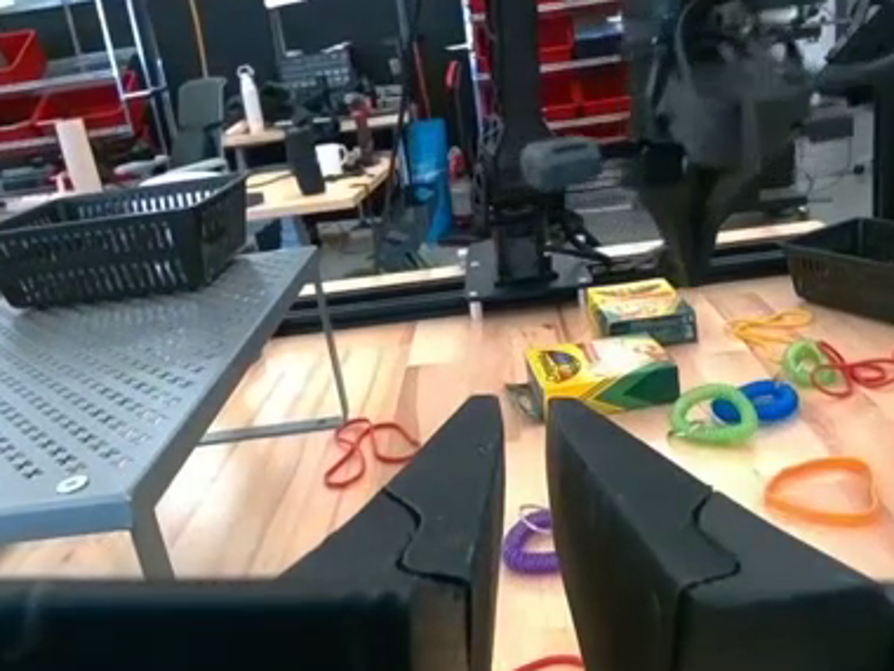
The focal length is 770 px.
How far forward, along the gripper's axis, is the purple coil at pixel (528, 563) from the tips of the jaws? 22.5 centimeters
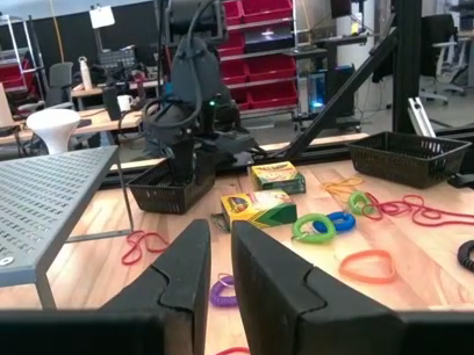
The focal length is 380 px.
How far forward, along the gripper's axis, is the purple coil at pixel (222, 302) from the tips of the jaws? 22.5 centimeters
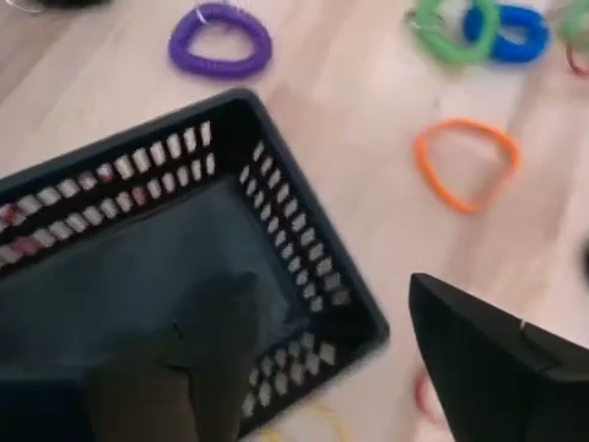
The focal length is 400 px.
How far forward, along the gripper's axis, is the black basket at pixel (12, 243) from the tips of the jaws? 5.9 centimeters
